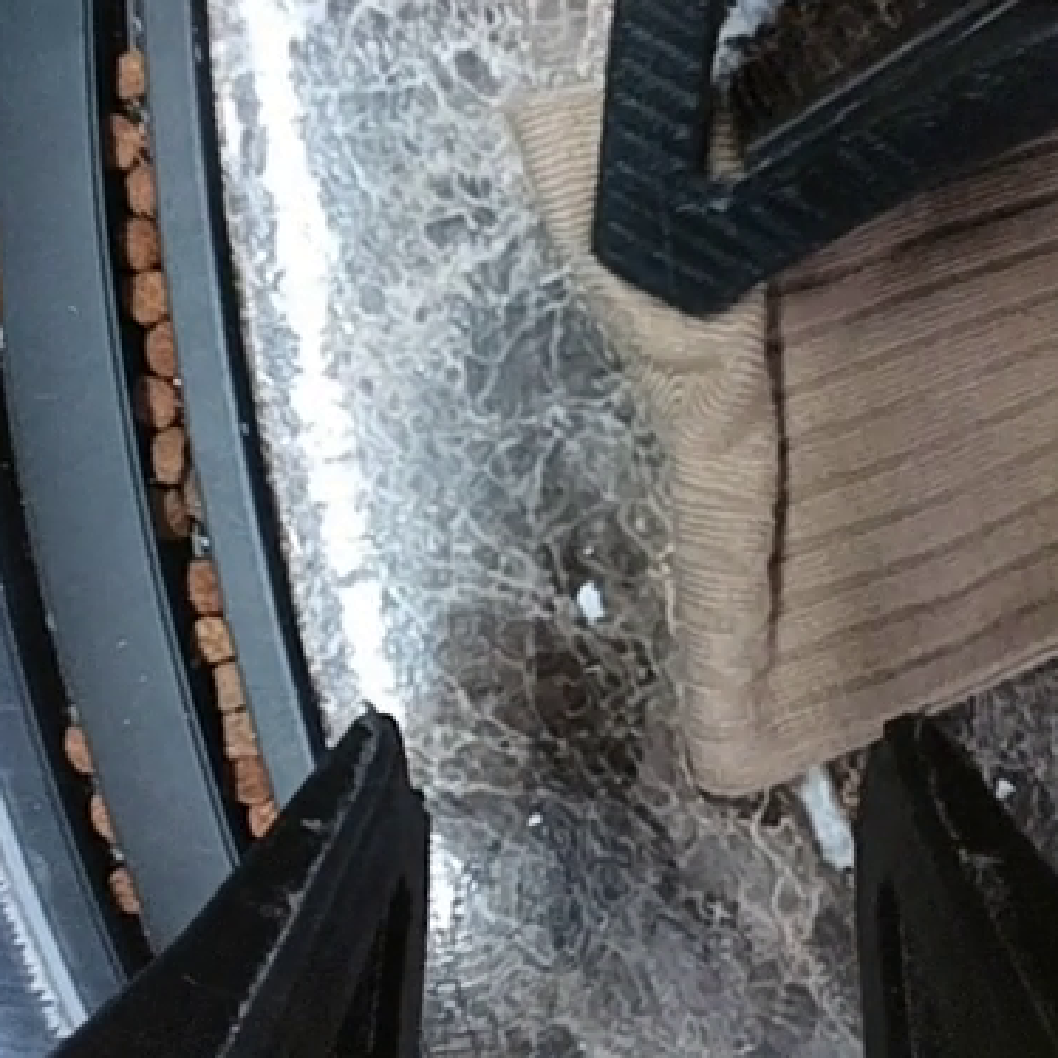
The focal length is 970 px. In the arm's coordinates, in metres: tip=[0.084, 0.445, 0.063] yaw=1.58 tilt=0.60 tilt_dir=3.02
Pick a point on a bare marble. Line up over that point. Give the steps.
Bare marble: pixel (643, 937)
Going straight down, the gripper lands at: (617, 643)
Error right in the picture ≈ 0.004 m
Error up in the picture ≈ -0.048 m
Picture right, in the arm's axes = (cos(yaw), sin(yaw)) = (cos(1.58), sin(1.58)) = (-0.009, 1.000)
Picture up, in the arm's axes = (-sin(yaw), cos(yaw)) = (-1.000, -0.009)
Move = error right * picture right + error up * picture up = 0.004 * (-0.009, 1.000) + (-0.048) * (-1.000, -0.009) = (0.048, 0.004) m
Goal = tip + move = (0.084, 0.445) + (0.048, 0.004) = (0.132, 0.449) m
Length of the move = sqrt(0.048^2 + 0.004^2) = 0.048 m
Lined up before moving (within 0.02 m)? 0.048 >= 0.02, so no
